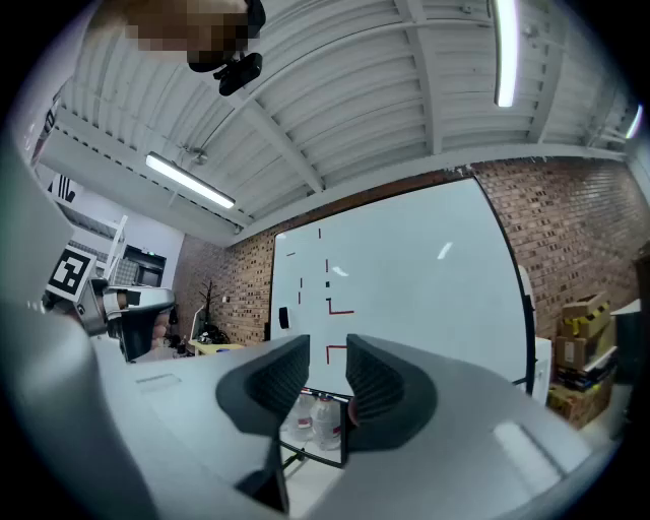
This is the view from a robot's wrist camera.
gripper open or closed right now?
It's open.

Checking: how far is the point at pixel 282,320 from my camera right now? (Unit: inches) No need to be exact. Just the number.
30

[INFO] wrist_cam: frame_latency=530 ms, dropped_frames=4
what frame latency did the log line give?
The log gives a frame latency of 530 ms.

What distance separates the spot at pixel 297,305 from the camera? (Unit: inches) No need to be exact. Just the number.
30

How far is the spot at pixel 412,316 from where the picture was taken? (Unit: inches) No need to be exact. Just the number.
20

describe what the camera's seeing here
A fisheye view from a gripper with black ribbed fingers, facing a big whiteboard with red and black marks against a brick wall, with cardboard boxes stacked to the right and a white beamed ceiling above.

